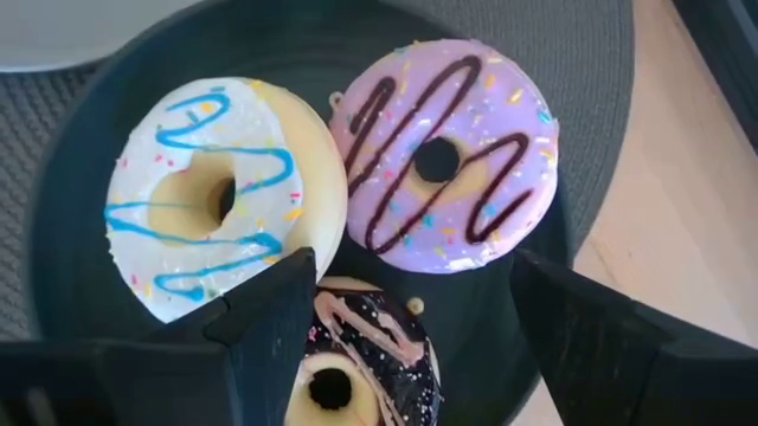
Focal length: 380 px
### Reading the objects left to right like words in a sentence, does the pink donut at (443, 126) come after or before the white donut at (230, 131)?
after

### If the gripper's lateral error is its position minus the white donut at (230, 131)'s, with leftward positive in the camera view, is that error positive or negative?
negative

